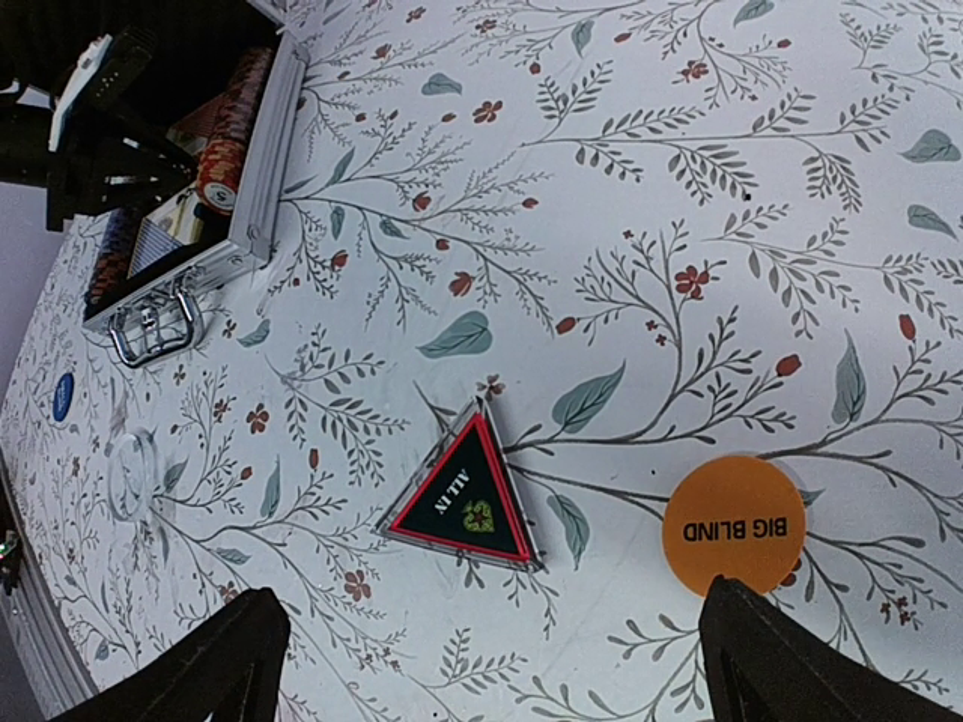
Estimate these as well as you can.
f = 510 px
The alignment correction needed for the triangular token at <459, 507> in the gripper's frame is 1.0 cm to the left and 4.3 cm down.
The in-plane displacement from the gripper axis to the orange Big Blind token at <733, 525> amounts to 7.9 cm to the right and 2.4 cm down.
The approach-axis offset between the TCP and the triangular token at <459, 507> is 8.4 cm.
